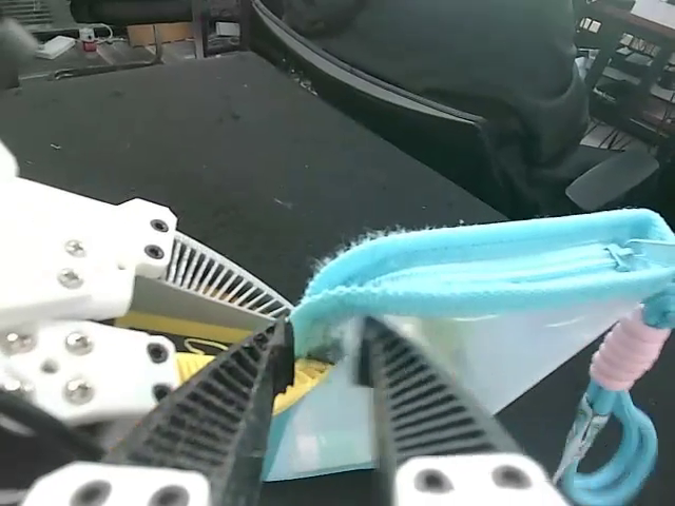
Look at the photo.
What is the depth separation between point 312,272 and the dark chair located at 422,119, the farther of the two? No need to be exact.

~250 mm

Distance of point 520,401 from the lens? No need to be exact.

~333 mm

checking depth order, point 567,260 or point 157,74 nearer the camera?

point 567,260

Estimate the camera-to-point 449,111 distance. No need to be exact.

~632 mm

